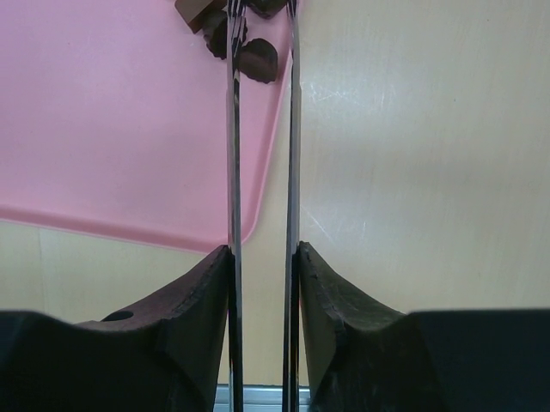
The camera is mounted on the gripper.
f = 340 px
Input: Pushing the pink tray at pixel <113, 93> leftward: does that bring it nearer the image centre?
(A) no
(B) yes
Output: (A) no
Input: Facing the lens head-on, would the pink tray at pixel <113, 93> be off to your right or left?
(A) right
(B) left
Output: (A) right
